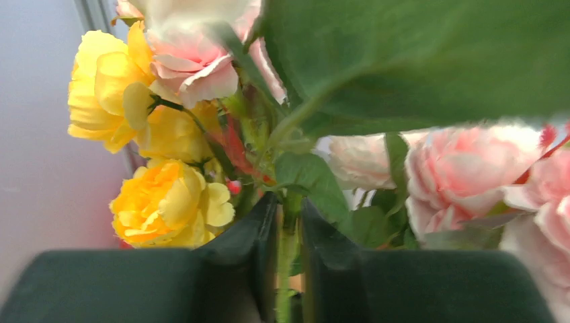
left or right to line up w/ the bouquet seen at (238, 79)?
left
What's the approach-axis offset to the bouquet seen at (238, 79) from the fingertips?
approx. 42 mm
